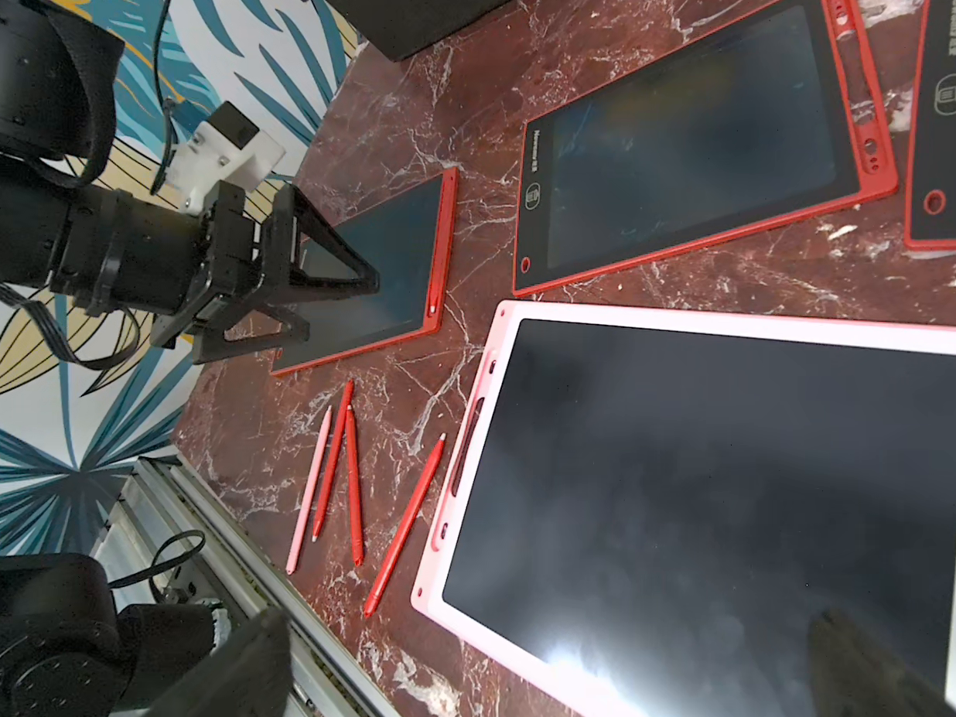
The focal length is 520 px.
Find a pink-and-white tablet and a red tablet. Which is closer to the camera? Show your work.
Pink-and-white tablet: at (709, 475), depth ≈ 24.5 cm
Red tablet: at (715, 146), depth ≈ 30.6 cm
Comparison: 24.5 < 30.6
Answer: pink-and-white tablet
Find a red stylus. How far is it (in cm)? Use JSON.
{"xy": [431, 466], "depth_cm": 34.6}
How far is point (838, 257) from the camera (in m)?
0.249
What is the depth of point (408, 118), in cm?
52.8
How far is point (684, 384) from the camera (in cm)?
26.7
